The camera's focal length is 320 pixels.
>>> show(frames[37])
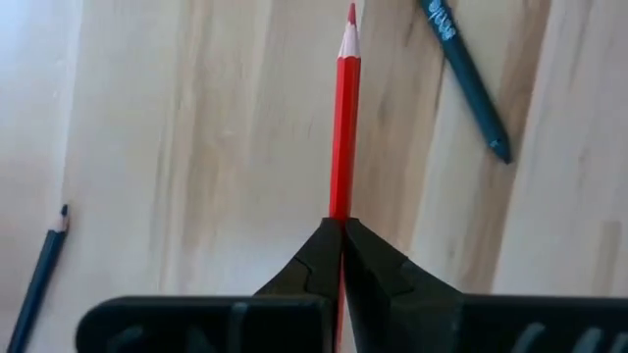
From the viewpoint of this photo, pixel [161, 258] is 16.4cm away.
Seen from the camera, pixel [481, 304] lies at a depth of 3.5cm.
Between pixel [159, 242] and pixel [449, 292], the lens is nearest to pixel [449, 292].
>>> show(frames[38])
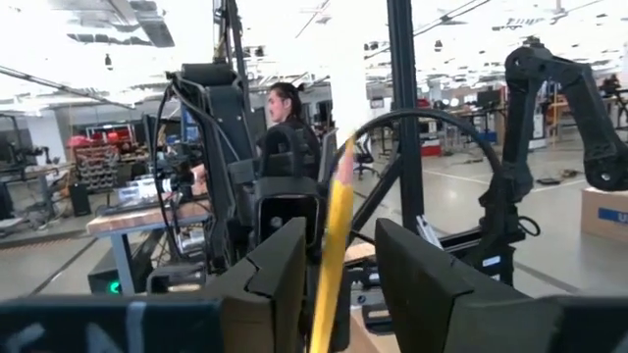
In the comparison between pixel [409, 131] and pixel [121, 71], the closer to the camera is pixel [409, 131].
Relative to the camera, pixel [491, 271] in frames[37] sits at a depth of 16.4cm.
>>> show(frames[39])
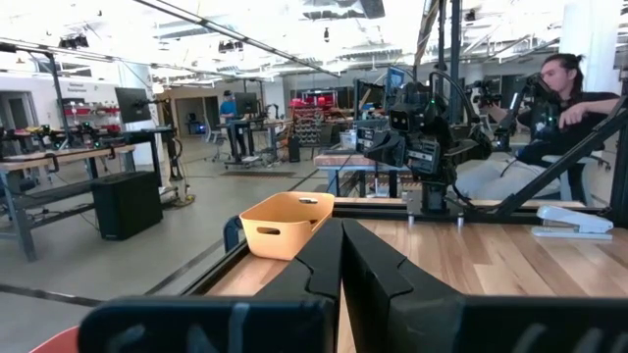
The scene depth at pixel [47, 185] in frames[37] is 16.2cm.
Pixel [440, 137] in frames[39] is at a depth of 61.5cm.
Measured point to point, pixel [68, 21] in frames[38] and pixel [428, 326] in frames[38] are 549.4cm apart.
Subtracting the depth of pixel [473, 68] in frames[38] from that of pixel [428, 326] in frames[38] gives -503.7cm.
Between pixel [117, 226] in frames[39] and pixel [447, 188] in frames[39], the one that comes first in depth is pixel [447, 188] in frames[39].
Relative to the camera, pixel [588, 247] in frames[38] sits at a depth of 238.6cm.
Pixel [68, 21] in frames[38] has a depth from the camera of 403.1cm.
